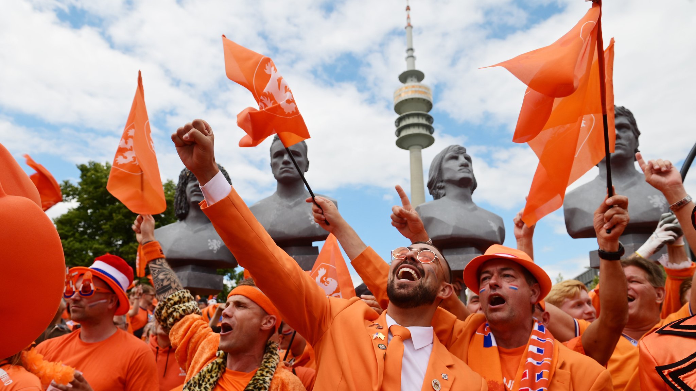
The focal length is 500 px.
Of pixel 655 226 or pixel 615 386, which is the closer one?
pixel 615 386

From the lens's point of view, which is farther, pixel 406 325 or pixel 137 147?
pixel 137 147

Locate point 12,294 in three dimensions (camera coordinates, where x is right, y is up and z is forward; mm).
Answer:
(-711, -210, 1066)

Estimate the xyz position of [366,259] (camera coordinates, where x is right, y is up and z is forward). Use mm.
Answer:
(133, -452, 3551)

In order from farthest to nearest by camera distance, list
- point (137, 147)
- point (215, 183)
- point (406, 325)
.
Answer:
point (137, 147)
point (406, 325)
point (215, 183)

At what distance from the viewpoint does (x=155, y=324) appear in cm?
578

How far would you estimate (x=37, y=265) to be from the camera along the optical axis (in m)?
1.09

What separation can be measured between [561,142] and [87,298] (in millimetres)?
3930

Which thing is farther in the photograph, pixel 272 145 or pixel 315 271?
pixel 272 145

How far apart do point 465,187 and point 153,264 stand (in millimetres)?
4508

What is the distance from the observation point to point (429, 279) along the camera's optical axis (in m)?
3.06

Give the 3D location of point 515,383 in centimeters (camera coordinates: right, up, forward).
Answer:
(92, -103, 276)

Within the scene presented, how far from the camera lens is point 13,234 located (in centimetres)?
104

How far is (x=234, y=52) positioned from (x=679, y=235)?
3944 millimetres

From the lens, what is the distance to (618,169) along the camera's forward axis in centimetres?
679

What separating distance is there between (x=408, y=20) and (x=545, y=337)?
50.3 m

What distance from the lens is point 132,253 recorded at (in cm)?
2461

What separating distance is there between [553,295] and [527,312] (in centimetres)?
186

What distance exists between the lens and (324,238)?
6.99 meters

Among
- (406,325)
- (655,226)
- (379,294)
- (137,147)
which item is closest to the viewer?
(406,325)

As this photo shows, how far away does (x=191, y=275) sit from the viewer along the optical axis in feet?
23.6

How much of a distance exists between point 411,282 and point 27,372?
87.9 inches

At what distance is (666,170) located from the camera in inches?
135
